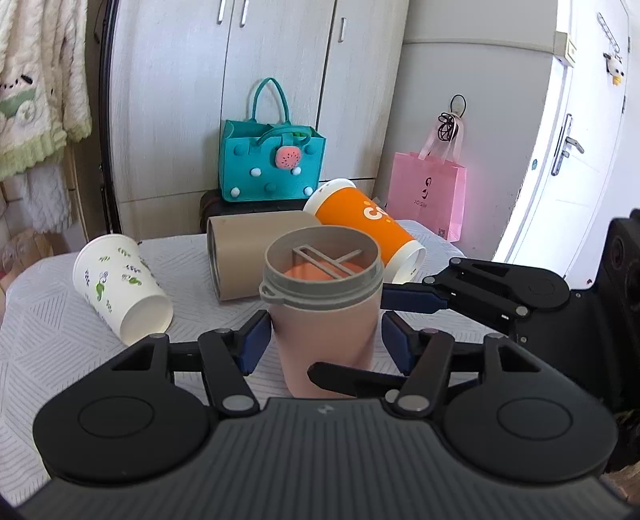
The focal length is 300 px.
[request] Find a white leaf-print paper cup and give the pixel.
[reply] [120, 286]
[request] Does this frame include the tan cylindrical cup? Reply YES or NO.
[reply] YES
